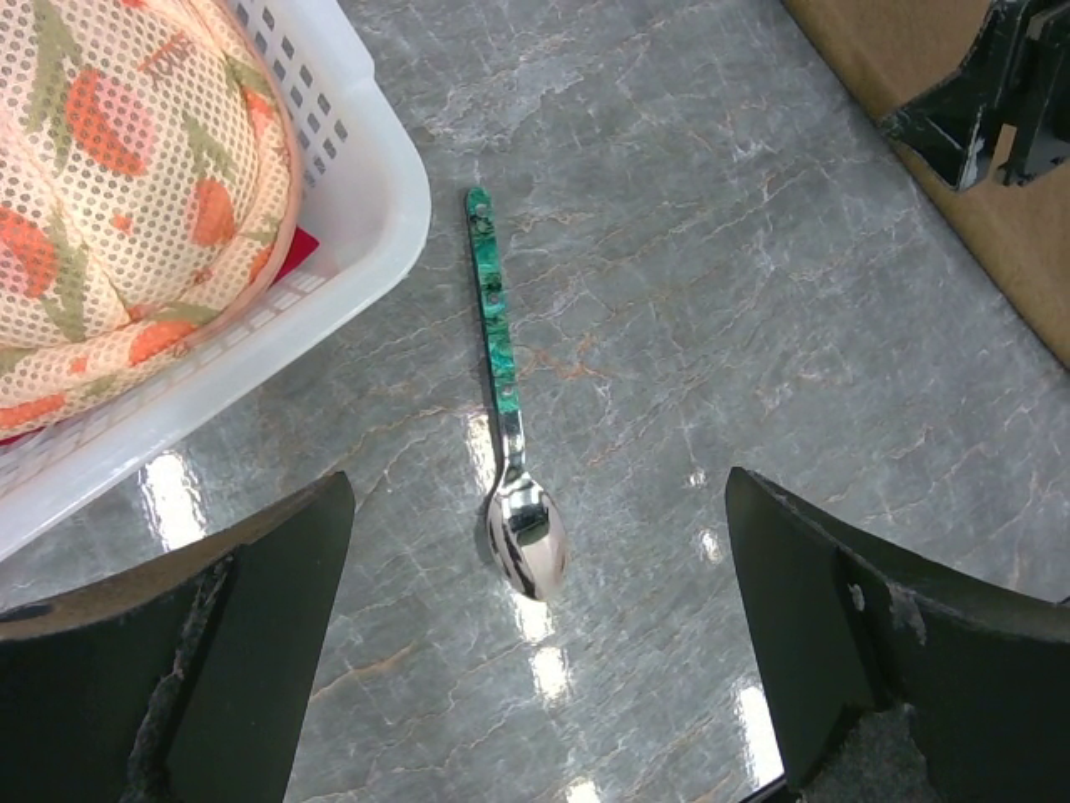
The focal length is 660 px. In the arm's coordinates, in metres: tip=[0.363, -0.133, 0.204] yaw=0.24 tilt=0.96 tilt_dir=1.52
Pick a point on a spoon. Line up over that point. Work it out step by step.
Spoon: pixel (525, 531)
Going straight down, the gripper lands at: (399, 449)
Error right in the picture ≈ 0.057 m
Error up in the picture ≈ -0.041 m
Picture right, in the arm's axes = (cos(yaw), sin(yaw)) = (cos(0.24), sin(0.24)) = (0.971, 0.238)
Picture up, in the arm's axes = (-sin(yaw), cos(yaw)) = (-0.238, 0.971)
Move = error right × picture right + error up × picture up = 0.057 × (0.971, 0.238) + (-0.041) × (-0.238, 0.971) = (0.065, -0.026) m
Goal = tip + move = (0.363, -0.133) + (0.065, -0.026) = (0.428, -0.159) m
Length of the move = √(0.065² + (-0.026)²) = 0.070 m
Lined up to begin with (within 0.02 m)? 0.070 ≥ 0.02, so no
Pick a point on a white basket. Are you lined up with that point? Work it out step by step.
White basket: pixel (365, 209)
Going straight down, the gripper lands at: (399, 449)
Error right in the picture ≈ -0.026 m
Error up in the picture ≈ 0.091 m
Picture right, in the arm's axes = (cos(yaw), sin(yaw)) = (cos(0.24), sin(0.24)) = (0.971, 0.238)
Picture up, in the arm's axes = (-sin(yaw), cos(yaw)) = (-0.238, 0.971)
Move = error right × picture right + error up × picture up = -0.026 × (0.971, 0.238) + 0.091 × (-0.238, 0.971) = (-0.047, 0.082) m
Goal = tip + move = (0.363, -0.133) + (-0.047, 0.082) = (0.316, -0.051) m
Length of the move = √((-0.047)² + 0.082²) = 0.095 m
Lined up (within 0.02 m)? 0.095 ≥ 0.02, so no
